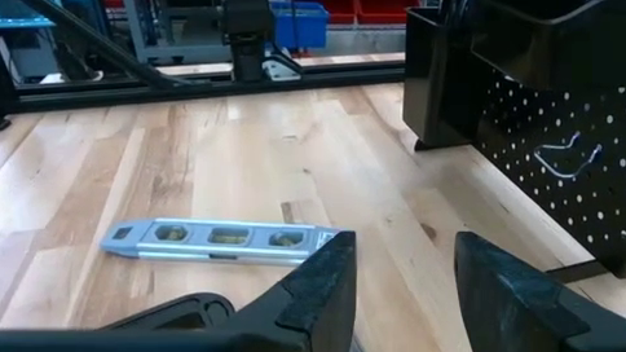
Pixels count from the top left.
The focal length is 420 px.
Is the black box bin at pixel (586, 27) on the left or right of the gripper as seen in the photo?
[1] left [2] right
2
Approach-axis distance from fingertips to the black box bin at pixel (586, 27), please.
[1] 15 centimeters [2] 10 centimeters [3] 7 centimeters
1
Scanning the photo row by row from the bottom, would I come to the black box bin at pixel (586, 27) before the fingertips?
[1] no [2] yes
1
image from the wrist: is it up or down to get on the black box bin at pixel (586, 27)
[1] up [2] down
1
